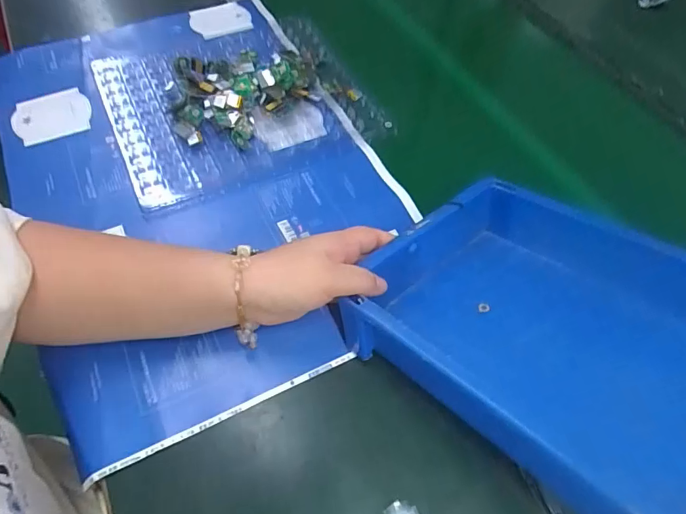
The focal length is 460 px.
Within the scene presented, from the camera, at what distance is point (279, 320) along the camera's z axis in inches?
14.12

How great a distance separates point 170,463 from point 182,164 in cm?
29.5

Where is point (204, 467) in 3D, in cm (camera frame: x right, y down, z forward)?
(-10.4, 15.9, 34.2)

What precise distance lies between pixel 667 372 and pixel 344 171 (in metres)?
0.33

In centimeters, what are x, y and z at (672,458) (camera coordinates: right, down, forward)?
(20.2, 12.4, 28.9)

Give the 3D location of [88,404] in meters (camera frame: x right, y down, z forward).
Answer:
(-0.200, 0.116, 0.352)

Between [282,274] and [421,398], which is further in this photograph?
[421,398]

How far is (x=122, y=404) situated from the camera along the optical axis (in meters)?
0.35

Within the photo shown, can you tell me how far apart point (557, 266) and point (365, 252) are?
181 millimetres

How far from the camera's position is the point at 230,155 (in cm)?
49.2

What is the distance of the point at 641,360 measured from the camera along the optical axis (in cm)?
34.5

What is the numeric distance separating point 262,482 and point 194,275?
0.535 ft

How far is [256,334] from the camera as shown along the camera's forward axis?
15.14 inches

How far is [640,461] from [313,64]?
509mm

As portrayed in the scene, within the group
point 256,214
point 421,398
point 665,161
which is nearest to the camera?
point 421,398

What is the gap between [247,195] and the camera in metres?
0.47

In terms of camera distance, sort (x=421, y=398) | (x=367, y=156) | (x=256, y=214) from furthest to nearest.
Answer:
(x=367, y=156)
(x=256, y=214)
(x=421, y=398)

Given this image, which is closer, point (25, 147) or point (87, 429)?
point (87, 429)

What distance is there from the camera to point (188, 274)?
13.09 inches

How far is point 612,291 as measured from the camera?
15.41 inches

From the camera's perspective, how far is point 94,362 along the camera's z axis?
1.213 ft

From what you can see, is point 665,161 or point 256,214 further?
point 665,161

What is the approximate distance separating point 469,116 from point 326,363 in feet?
2.41
